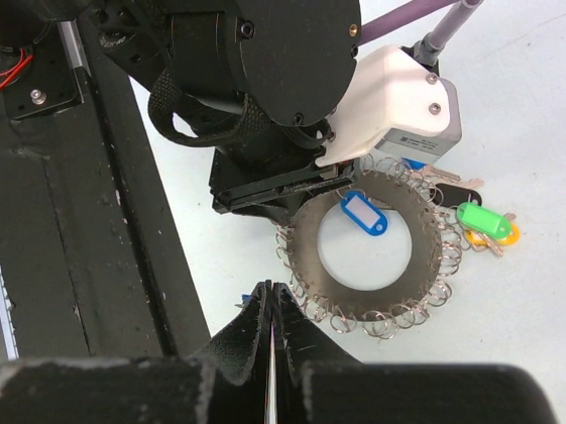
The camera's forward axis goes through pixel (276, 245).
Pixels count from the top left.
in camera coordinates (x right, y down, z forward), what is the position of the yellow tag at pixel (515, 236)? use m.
0.219, -0.007, 0.358
